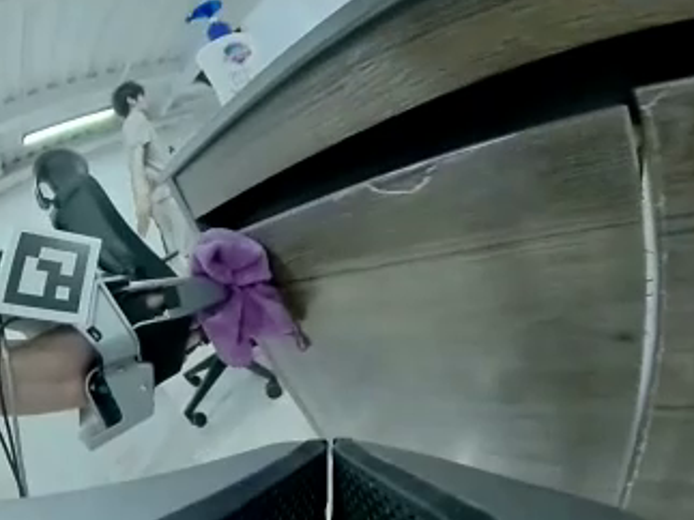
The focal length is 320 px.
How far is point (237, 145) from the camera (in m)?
0.25
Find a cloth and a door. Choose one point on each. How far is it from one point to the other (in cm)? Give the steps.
Cloth: at (241, 295), depth: about 30.8 cm
Door: at (499, 295), depth: about 19.2 cm
Gap in the image plane: about 19.1 cm
Depth gap = 30.8 - 19.2 = 11.6 cm
Straight-line distance = sqrt(gap in the image plane^2 + depth gap^2) = sqrt(19.1^2 + 11.6^2) = 22.3 cm
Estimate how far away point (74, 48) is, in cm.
227.5
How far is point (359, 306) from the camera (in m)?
0.27
